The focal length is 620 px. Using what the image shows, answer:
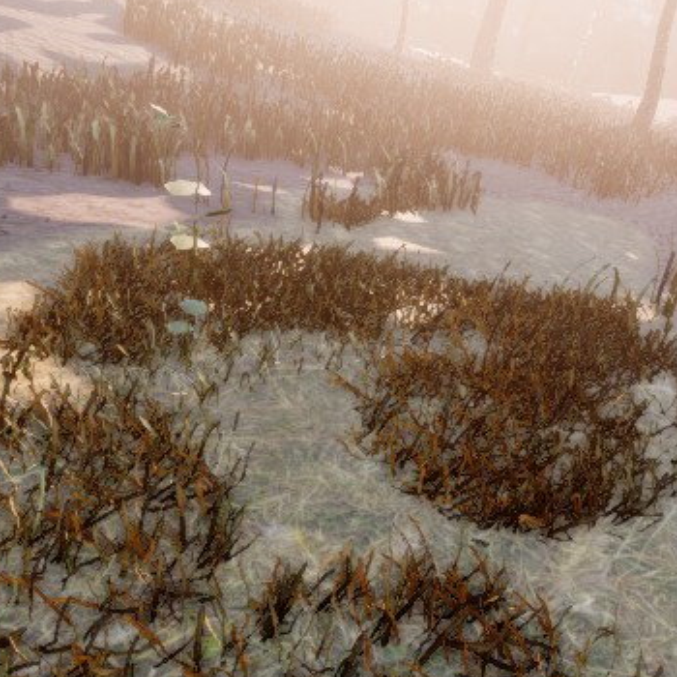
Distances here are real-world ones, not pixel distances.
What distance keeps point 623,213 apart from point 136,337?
1668 cm

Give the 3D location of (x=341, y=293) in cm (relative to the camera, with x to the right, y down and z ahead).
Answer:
(8, -60, 783)

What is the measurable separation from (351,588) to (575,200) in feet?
58.3

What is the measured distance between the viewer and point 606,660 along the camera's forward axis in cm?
344

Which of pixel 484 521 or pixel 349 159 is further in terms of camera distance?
pixel 349 159

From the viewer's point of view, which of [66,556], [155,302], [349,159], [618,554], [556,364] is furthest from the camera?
[349,159]

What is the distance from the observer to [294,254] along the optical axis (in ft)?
30.0

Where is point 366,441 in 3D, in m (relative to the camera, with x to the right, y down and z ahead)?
(0.26, 0.85, 5.22)

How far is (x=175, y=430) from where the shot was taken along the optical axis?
17.1 feet

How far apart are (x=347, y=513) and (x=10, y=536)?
2.01 meters

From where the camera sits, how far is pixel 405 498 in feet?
15.1

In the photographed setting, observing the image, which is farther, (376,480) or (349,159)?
(349,159)

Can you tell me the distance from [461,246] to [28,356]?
307 inches

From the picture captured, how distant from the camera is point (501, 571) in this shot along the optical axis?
3.70m

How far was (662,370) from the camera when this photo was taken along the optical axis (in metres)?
7.13

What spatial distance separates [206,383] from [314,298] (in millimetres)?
2554

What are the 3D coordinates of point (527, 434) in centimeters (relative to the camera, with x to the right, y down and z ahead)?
(173, 85, 550)

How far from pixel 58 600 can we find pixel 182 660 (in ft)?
2.31

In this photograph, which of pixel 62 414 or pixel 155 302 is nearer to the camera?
pixel 62 414

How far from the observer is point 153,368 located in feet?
19.7

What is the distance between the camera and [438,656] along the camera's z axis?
3.44 metres

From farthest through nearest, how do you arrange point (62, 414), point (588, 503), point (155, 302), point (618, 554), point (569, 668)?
point (155, 302), point (62, 414), point (588, 503), point (618, 554), point (569, 668)

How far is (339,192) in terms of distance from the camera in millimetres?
14235
